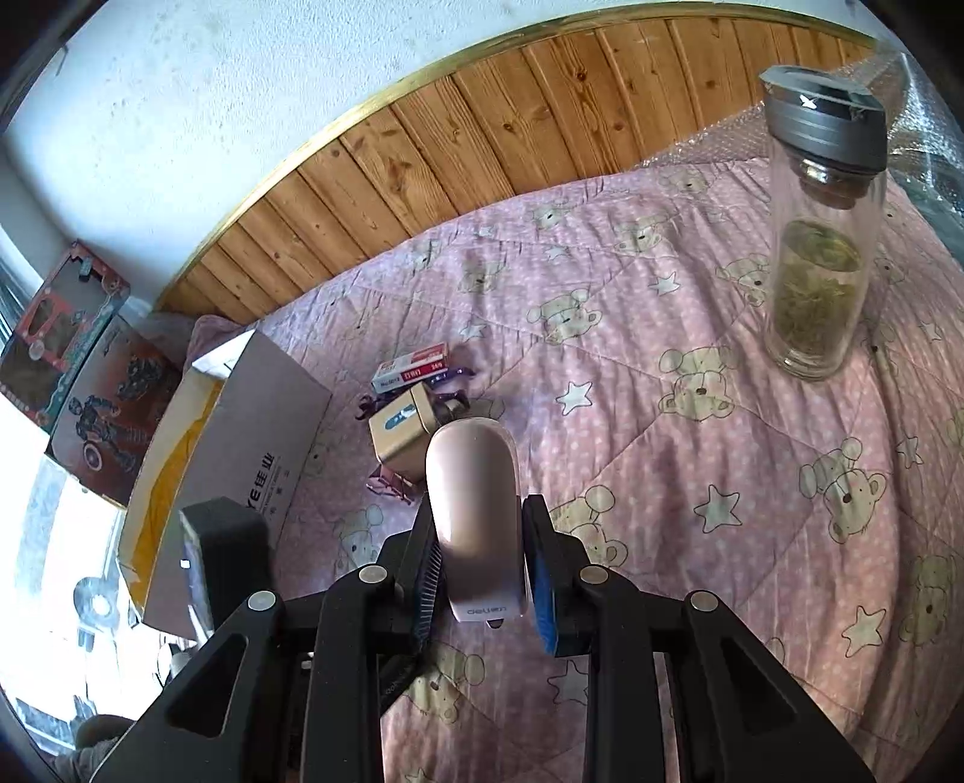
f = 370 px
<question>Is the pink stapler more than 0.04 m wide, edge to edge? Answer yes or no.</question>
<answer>No.</answer>
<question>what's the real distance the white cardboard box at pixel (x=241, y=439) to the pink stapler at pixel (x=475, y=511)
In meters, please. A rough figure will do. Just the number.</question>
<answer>0.30</answer>
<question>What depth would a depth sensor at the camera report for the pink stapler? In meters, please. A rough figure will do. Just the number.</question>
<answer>0.09</answer>
